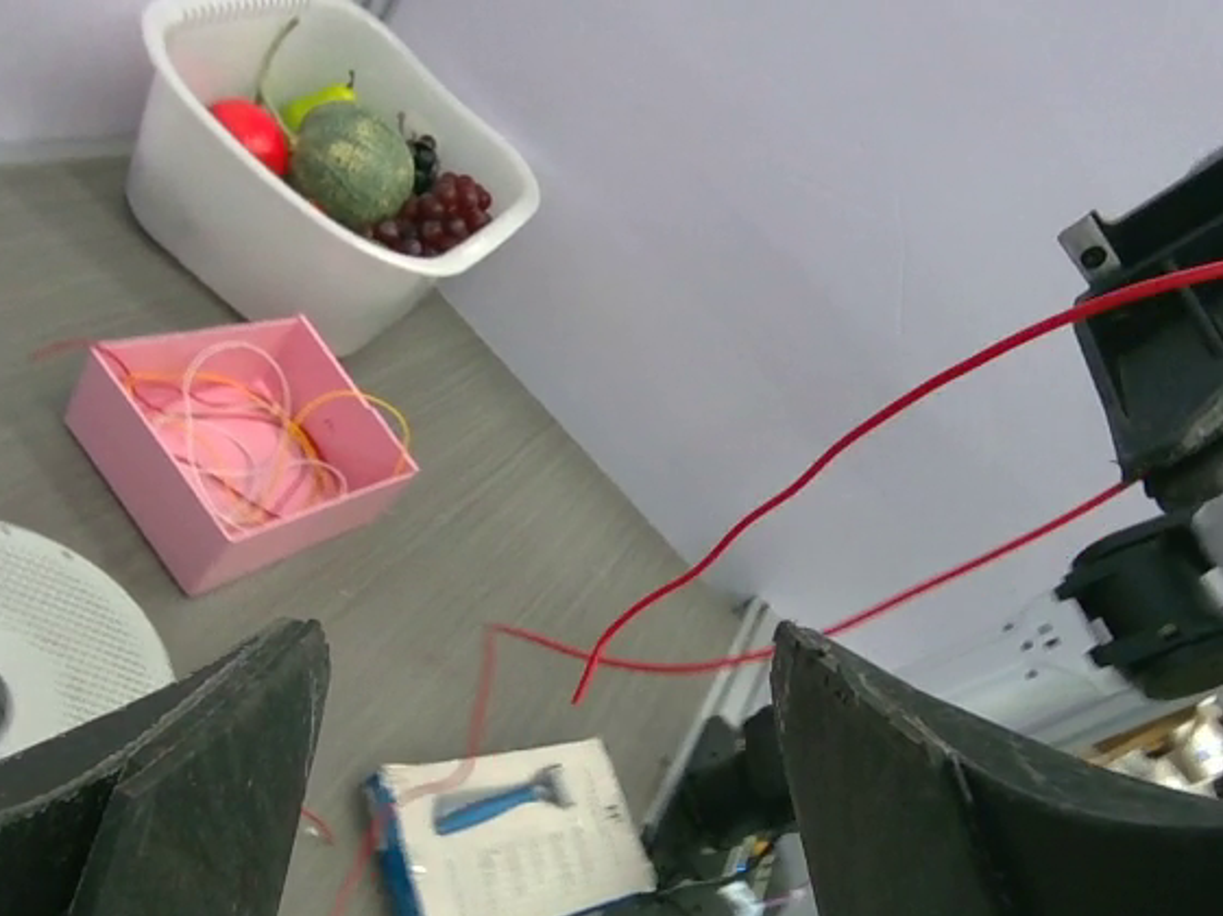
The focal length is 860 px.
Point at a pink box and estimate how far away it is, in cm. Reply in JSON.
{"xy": [201, 522], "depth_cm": 50.1}
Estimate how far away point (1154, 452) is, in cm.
16.8
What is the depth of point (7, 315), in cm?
56.8
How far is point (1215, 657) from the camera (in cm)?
47.5
